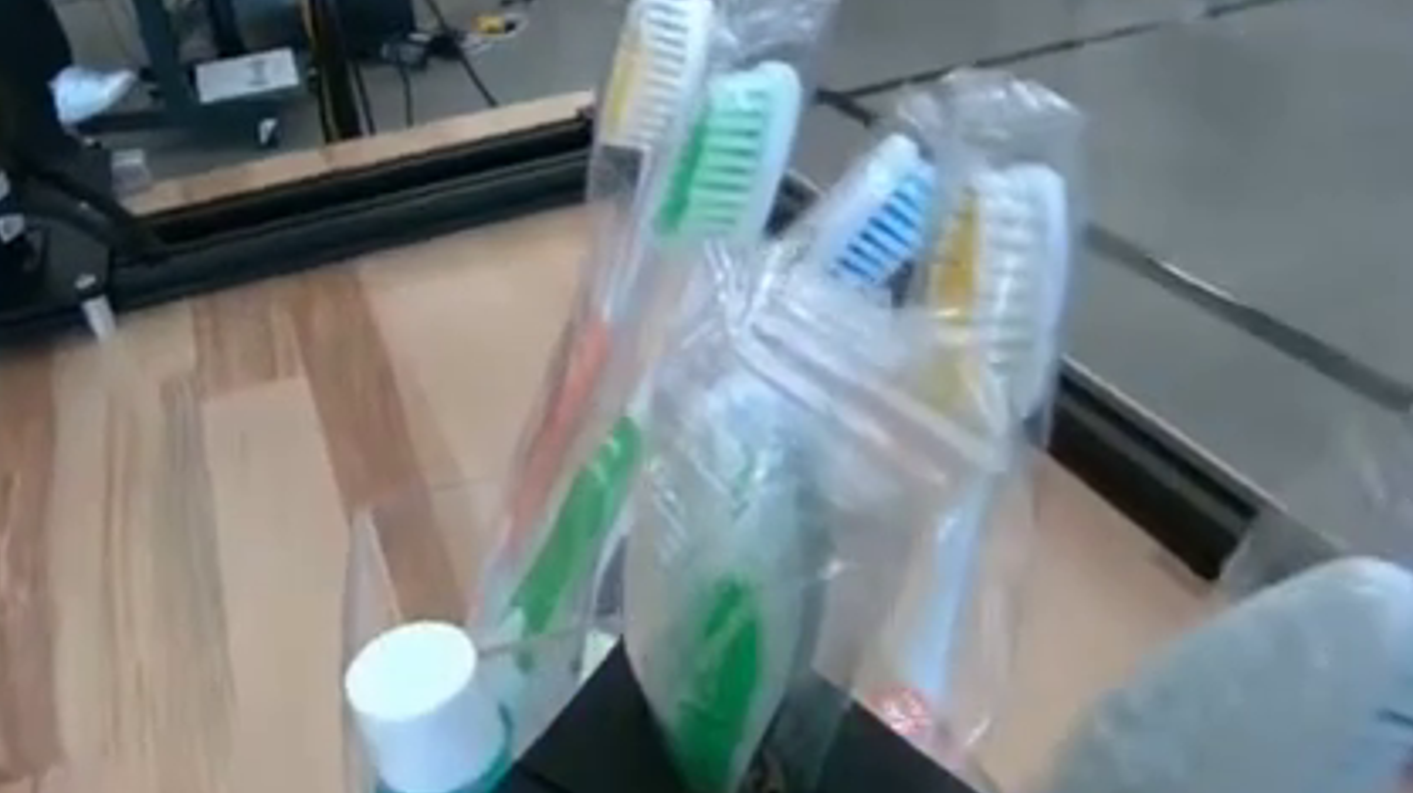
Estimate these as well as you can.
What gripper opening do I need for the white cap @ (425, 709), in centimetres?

2.0 centimetres

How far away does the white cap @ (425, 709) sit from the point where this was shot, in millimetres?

177 millimetres

